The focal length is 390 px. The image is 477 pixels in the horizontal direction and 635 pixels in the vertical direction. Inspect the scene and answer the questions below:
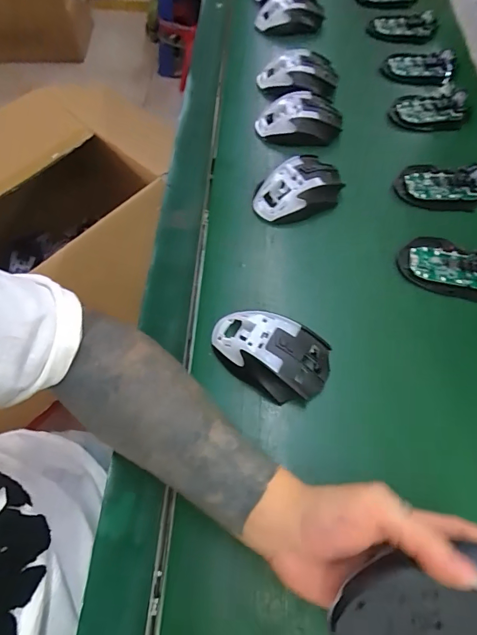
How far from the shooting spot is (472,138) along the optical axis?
560 millimetres

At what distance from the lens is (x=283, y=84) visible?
0.570 m

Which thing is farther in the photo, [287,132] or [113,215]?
[113,215]

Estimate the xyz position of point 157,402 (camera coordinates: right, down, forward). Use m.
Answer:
(-0.060, 0.063, 0.289)

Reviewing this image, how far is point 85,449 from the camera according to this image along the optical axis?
50.5 centimetres

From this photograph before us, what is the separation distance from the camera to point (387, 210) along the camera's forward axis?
494 millimetres

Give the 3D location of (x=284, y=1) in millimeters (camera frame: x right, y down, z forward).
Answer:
(75, -522, 640)

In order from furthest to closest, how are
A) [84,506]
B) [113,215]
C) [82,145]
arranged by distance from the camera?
[82,145], [113,215], [84,506]

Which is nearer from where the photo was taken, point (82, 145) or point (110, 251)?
point (110, 251)

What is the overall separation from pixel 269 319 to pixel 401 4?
29.74 inches

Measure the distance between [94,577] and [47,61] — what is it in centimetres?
217.4

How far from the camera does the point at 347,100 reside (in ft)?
1.864

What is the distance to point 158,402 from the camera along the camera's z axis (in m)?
0.289

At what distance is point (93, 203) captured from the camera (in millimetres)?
824

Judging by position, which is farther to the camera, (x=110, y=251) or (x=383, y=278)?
(x=110, y=251)

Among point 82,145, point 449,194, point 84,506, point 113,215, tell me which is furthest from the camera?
point 82,145

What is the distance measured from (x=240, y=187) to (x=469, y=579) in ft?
1.459

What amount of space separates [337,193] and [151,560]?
42.5 centimetres

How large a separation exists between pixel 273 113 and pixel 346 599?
537 millimetres

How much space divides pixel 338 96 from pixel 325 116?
2.53 inches

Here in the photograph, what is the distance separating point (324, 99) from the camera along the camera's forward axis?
1.765 feet

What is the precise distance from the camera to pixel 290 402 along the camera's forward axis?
0.374 m

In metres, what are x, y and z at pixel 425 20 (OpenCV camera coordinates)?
(0.328, -0.520, 0.679)
